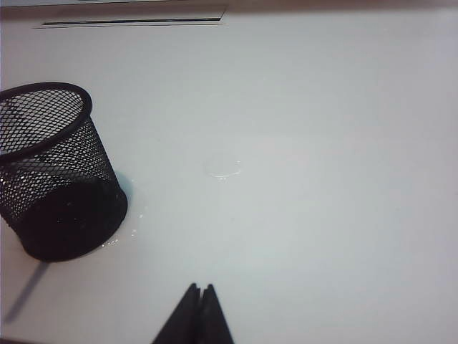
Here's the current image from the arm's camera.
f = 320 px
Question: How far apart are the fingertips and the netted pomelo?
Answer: not in frame

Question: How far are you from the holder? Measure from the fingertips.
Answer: around 15.2 centimeters

